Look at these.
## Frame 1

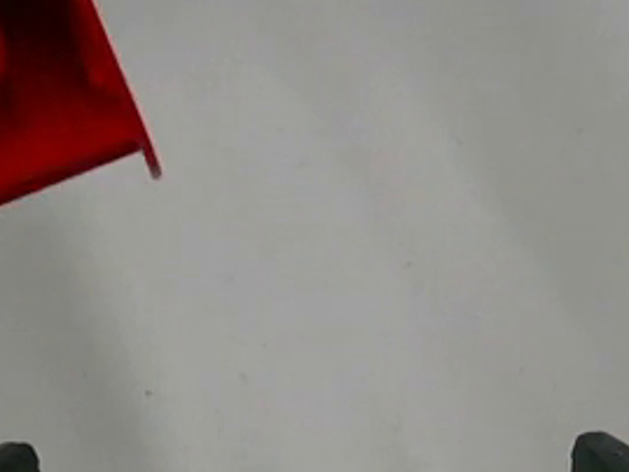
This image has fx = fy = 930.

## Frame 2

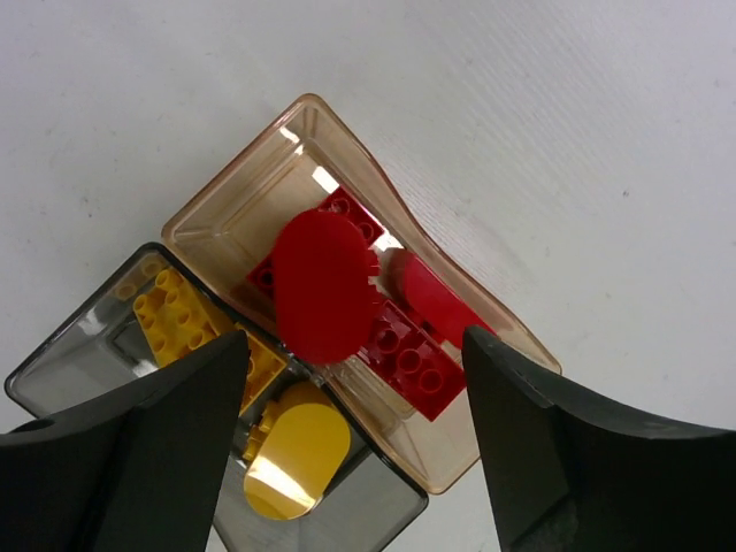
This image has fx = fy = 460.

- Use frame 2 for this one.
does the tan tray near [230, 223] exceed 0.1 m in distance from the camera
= yes
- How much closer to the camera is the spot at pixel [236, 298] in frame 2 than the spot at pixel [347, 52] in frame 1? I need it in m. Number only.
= 0.366
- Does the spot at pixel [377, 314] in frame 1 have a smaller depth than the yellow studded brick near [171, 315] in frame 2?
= no
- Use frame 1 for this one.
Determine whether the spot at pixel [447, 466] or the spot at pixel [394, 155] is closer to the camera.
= spot at pixel [447, 466]
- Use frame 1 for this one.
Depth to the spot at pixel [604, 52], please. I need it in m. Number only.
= 0.536
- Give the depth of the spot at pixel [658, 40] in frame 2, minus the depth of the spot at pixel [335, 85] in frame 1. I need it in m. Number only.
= -0.298
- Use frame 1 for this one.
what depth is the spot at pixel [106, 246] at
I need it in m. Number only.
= 0.509
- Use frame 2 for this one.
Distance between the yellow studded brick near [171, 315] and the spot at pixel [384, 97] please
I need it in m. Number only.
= 0.150
